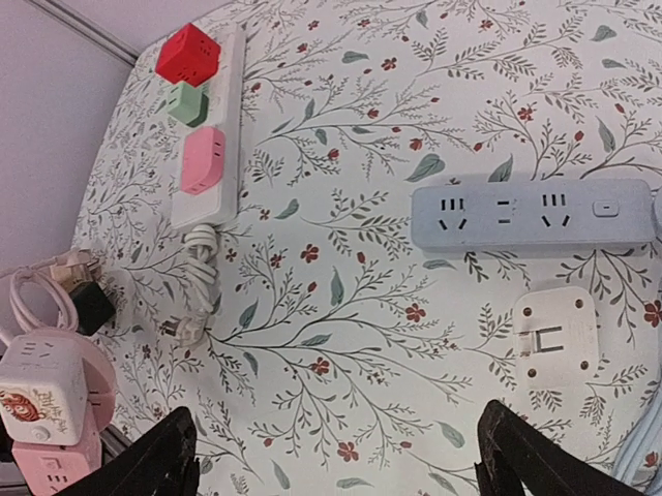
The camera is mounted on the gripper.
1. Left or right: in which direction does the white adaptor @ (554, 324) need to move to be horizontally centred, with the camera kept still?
Left.
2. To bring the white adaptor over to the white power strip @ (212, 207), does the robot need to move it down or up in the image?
Up.
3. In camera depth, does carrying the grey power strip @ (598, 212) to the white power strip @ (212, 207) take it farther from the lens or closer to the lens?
Farther.
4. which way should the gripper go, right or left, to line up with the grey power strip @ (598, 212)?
Right.
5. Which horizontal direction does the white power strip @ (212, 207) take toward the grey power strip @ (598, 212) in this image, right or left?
Right.
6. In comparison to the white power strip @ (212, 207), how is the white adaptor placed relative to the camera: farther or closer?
Closer.
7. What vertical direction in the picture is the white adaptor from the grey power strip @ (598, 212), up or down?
Down.
